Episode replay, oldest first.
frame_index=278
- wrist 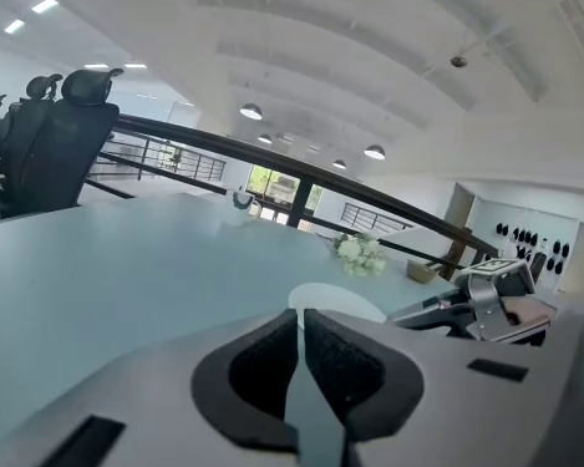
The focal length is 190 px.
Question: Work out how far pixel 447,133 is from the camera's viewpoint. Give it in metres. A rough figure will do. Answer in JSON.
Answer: {"answer_m": 3.1}

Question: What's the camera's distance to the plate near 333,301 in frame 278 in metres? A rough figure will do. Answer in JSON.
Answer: {"answer_m": 0.3}

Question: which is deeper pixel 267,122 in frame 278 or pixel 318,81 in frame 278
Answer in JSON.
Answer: {"answer": "pixel 267,122 in frame 278"}

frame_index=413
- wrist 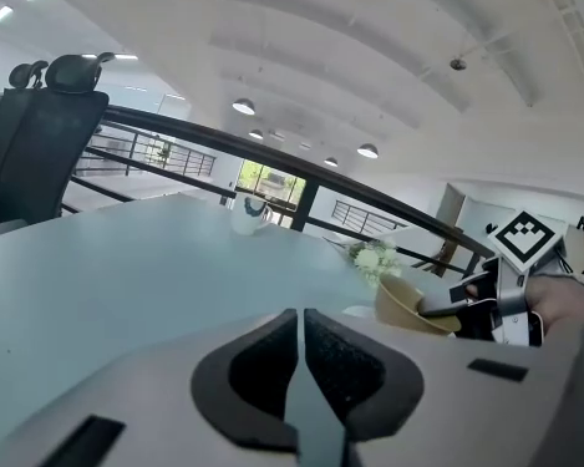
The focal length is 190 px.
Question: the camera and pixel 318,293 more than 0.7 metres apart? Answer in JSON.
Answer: {"answer": false}

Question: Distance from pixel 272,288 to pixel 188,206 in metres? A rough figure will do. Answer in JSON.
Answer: {"answer_m": 0.4}

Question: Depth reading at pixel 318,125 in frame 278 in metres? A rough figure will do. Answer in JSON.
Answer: {"answer_m": 5.5}

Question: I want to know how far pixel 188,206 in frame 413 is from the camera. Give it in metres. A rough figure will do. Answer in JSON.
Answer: {"answer_m": 0.5}

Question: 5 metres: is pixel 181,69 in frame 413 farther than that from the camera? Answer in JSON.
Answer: {"answer": false}

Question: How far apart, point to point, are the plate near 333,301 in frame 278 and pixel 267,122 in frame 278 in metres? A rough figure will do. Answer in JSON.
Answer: {"answer_m": 6.9}

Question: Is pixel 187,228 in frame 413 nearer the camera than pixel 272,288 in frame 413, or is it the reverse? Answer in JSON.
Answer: {"answer": "pixel 272,288 in frame 413"}

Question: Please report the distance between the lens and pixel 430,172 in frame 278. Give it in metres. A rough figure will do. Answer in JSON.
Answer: {"answer_m": 3.6}

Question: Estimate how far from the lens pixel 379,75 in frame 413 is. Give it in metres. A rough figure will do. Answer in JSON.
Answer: {"answer_m": 2.7}

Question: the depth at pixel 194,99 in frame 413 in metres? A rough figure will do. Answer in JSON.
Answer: {"answer_m": 4.0}

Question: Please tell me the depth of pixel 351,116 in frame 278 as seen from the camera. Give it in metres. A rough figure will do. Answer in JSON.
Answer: {"answer_m": 4.4}

